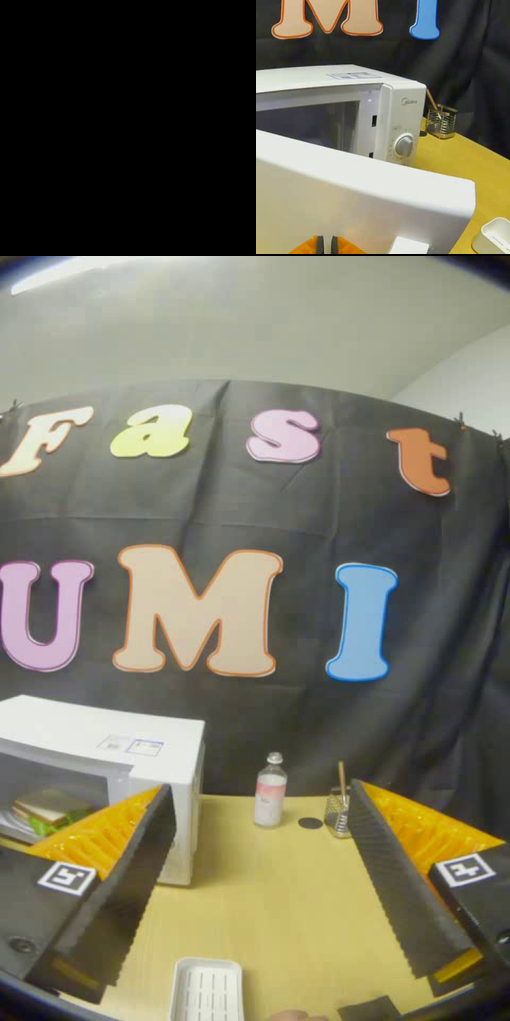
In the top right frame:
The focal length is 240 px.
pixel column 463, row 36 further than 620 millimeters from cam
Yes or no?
Yes
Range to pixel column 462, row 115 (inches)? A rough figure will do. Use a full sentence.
In camera coordinates, pixel column 462, row 115 has a depth of 41 inches.
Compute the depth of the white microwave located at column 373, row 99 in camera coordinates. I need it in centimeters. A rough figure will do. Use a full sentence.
The camera sees the white microwave located at column 373, row 99 at a depth of 37 centimeters.
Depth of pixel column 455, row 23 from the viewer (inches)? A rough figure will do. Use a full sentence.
Pixel column 455, row 23 sits 33 inches from the camera.
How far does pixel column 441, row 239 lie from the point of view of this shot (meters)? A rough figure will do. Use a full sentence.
The distance between the lens and pixel column 441, row 239 is 0.12 meters.
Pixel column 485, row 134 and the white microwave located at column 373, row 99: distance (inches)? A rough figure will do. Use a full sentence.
The real-world distance between pixel column 485, row 134 and the white microwave located at column 373, row 99 is approximately 34 inches.
